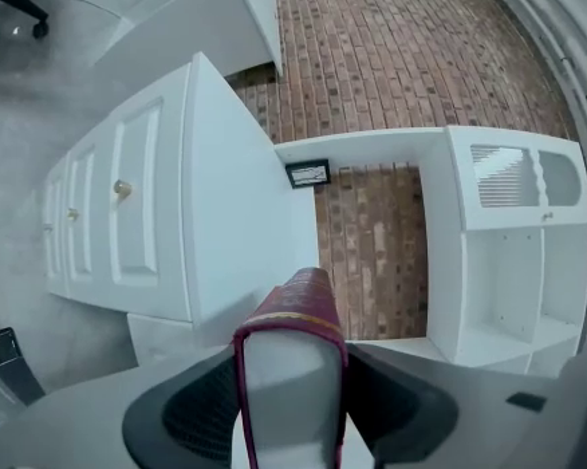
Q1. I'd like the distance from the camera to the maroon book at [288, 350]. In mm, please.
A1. 72

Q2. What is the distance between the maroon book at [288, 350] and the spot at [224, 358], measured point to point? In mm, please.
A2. 26

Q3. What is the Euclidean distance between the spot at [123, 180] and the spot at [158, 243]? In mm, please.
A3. 139

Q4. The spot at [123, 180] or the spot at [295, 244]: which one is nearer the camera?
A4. spot at [123, 180]

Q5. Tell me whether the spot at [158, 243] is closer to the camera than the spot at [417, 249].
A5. yep

